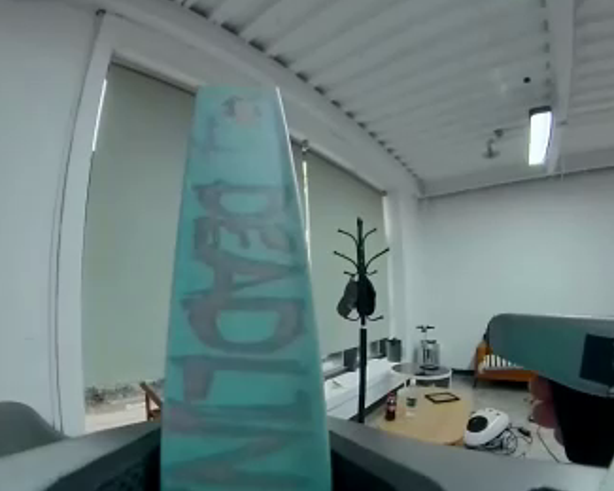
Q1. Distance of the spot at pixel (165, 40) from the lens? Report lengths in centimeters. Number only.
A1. 140.8

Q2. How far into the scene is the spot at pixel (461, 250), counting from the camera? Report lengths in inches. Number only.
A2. 176.1

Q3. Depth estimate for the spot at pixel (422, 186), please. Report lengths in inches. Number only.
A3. 186.7

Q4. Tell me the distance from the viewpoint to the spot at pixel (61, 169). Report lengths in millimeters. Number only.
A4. 902

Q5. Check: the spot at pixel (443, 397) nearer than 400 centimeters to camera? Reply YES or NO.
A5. YES

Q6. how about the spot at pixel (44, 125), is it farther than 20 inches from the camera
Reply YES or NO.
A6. YES

